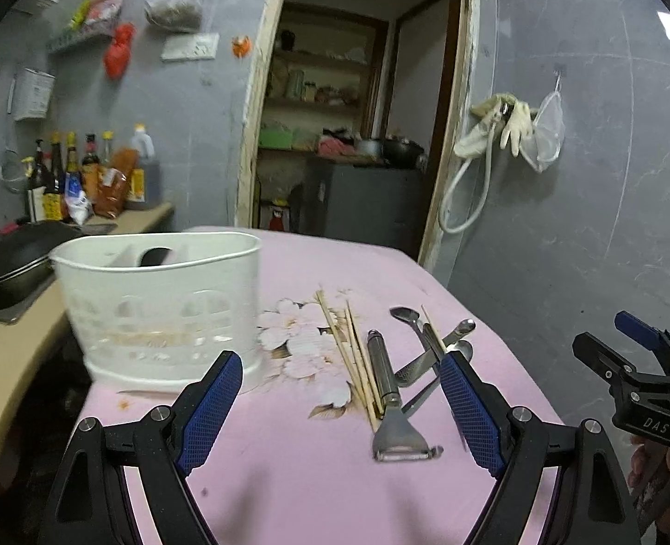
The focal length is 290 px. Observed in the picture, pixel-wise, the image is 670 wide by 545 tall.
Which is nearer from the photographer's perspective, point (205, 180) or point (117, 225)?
point (117, 225)

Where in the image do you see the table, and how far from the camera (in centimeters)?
(291,476), 16.2 centimeters

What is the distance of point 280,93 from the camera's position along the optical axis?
1.773 metres

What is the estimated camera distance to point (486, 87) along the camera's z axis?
812mm

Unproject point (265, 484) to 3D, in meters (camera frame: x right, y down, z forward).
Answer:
(-0.048, 0.146, 0.152)

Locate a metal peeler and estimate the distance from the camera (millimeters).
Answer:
(390,406), 235 millimeters

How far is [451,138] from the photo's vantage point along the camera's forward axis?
918 mm

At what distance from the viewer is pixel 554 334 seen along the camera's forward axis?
626 millimetres

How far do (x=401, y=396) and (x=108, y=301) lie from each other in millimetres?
268

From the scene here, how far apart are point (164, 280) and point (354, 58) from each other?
7.592ft

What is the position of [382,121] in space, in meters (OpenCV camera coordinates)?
(0.347, -1.123, 1.880)

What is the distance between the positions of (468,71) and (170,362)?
120.6 centimetres

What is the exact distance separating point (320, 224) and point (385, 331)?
109.9 cm

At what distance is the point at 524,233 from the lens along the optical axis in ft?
2.489

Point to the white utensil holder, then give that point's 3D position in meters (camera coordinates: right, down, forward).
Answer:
[161, 309], at (-0.124, 0.026, 0.174)

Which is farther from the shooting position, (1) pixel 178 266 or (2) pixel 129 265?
(2) pixel 129 265

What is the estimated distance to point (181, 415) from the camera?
0.068 m

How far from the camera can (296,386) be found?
9.64 inches

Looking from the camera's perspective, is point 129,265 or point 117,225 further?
point 117,225

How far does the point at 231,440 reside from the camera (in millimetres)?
180
